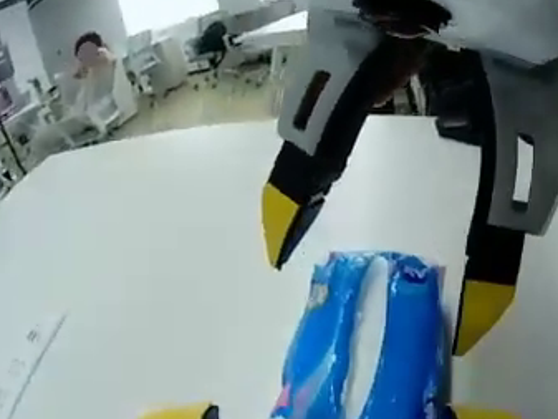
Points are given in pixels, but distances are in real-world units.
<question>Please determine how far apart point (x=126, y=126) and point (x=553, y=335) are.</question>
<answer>roughly 387.5 centimetres</answer>
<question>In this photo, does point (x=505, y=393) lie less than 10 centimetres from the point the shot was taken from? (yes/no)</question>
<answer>No.</answer>
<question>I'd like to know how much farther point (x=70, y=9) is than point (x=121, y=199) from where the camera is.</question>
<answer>Just about 399.8 centimetres.</answer>
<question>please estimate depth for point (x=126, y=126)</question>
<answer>Roughly 345.2 centimetres.</answer>
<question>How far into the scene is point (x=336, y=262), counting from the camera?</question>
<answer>Its depth is about 22.8 centimetres.</answer>
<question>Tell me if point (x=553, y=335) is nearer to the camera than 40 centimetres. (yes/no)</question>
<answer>Yes.</answer>
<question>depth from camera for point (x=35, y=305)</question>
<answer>That's 34.5 centimetres.</answer>
